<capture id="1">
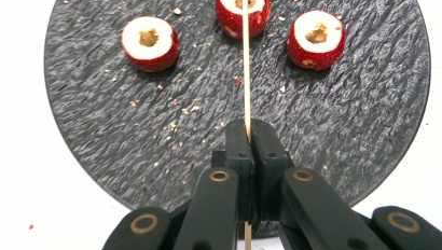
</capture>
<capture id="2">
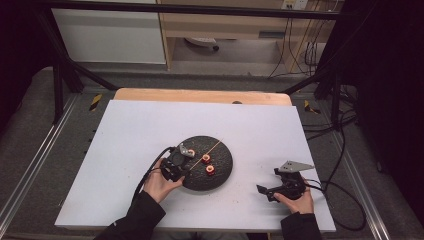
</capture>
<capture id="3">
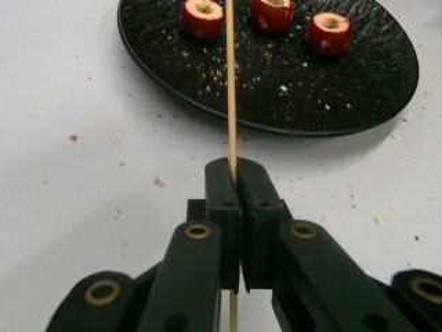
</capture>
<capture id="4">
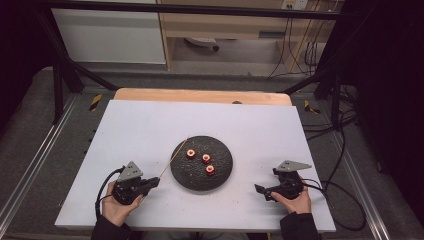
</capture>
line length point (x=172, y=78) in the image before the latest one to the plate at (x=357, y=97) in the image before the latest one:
116 mm
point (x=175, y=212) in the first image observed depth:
68 mm
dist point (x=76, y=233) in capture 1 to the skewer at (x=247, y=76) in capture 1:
122 mm
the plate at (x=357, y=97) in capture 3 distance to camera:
194 mm
